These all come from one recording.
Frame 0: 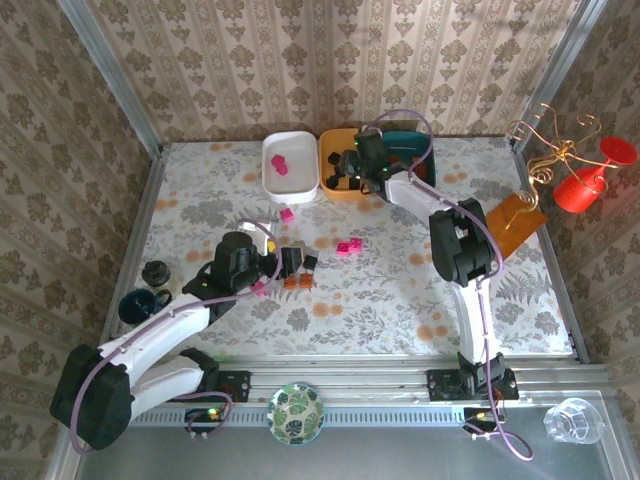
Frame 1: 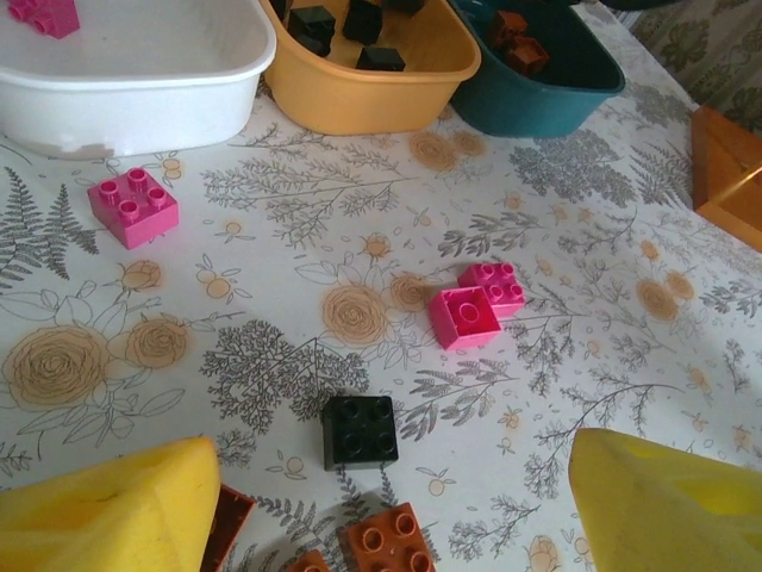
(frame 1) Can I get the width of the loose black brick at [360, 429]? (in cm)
3 cm

